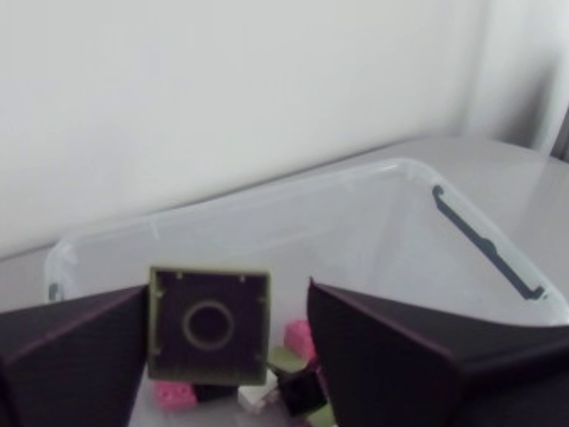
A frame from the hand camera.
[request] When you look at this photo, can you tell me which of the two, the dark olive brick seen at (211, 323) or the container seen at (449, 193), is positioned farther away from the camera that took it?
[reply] container
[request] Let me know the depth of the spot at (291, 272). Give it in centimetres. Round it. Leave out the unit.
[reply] 30
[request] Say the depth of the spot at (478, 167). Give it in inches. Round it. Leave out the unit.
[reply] 25
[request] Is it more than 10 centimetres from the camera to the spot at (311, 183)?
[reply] yes
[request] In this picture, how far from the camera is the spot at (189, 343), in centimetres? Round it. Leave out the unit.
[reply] 9
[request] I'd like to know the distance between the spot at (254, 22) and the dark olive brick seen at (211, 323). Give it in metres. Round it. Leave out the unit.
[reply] 0.41
